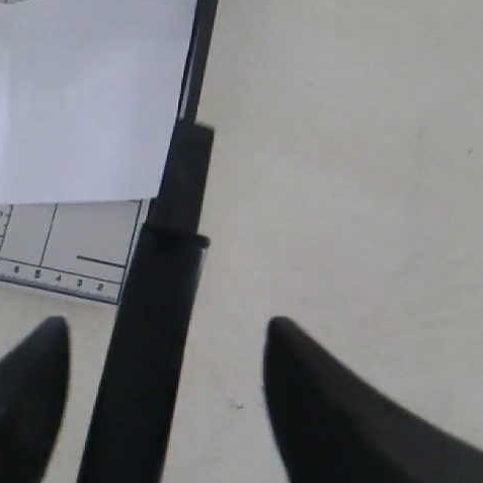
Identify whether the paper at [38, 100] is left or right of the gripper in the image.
left
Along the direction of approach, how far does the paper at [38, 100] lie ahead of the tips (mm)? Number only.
155
